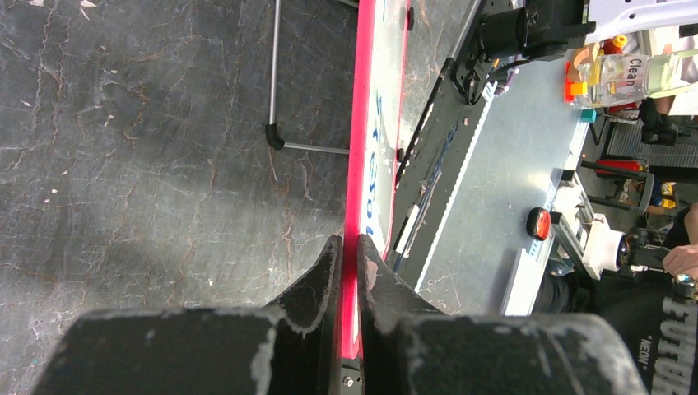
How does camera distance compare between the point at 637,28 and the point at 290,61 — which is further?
the point at 637,28

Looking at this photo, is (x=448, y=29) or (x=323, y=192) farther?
(x=448, y=29)

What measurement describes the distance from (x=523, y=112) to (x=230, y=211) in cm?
58.8

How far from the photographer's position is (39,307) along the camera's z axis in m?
0.234

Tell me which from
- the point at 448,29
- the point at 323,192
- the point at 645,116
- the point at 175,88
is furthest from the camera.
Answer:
the point at 645,116

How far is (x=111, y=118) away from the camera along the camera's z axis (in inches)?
9.74

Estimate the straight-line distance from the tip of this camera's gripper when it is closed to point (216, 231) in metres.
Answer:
0.197

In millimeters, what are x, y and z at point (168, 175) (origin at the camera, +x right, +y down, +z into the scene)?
(-145, -18, 277)

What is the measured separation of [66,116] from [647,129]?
4.187 meters

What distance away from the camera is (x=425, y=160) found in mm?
490

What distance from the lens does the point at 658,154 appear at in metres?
3.294

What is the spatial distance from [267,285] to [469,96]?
39.5 centimetres

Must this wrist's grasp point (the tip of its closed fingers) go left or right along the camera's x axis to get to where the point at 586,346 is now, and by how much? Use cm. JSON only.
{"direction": "right", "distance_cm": 2.4}

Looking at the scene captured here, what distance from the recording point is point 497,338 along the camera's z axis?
1.29 inches

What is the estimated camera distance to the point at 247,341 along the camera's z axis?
0.111ft

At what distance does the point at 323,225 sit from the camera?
0.385m

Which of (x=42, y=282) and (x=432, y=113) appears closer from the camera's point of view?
(x=42, y=282)

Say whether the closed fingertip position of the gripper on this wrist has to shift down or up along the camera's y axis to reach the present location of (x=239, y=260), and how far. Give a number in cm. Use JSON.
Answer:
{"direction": "down", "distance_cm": 3.8}

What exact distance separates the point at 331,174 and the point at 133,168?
185mm

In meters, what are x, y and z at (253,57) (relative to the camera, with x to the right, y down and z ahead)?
(-0.089, -0.124, 0.310)

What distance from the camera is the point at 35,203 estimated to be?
0.227 metres

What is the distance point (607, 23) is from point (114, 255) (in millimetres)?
554

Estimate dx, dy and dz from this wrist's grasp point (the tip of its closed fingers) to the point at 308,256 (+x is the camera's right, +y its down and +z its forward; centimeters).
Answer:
(-4.7, 4.2, 22.7)

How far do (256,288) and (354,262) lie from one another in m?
0.255

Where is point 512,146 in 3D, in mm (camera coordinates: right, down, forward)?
(293, -98, 658)

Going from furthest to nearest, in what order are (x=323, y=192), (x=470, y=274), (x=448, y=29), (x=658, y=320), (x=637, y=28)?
(x=658, y=320), (x=470, y=274), (x=448, y=29), (x=637, y=28), (x=323, y=192)

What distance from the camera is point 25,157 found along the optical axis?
0.221 metres
